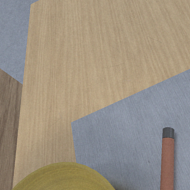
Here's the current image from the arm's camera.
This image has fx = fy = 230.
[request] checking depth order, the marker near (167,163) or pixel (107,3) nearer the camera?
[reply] It's the marker near (167,163).
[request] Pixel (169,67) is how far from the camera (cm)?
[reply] Maybe 35.4 centimetres.
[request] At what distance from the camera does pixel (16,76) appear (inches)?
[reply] That's 86.2 inches.
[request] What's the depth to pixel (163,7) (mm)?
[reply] 425 millimetres from the camera.
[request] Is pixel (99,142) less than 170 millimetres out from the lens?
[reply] nope
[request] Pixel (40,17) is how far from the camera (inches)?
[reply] Around 24.0 inches.
